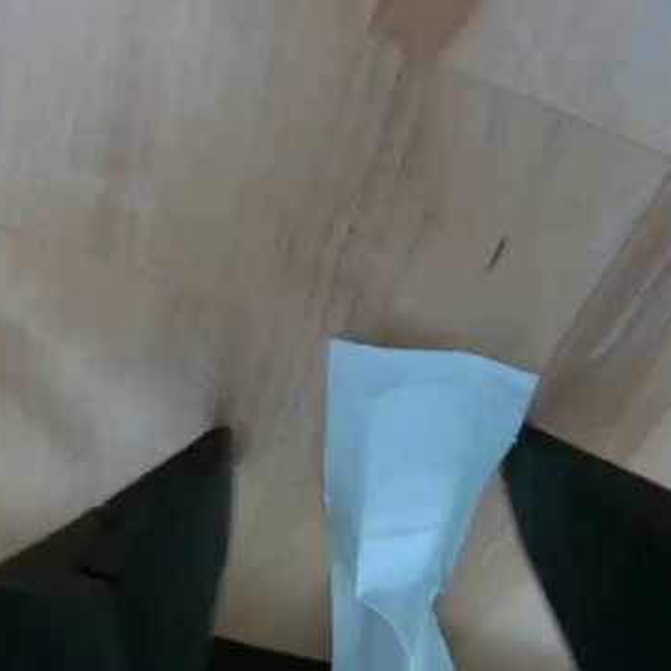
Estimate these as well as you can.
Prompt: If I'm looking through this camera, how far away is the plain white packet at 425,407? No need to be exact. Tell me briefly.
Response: Close to 9cm.

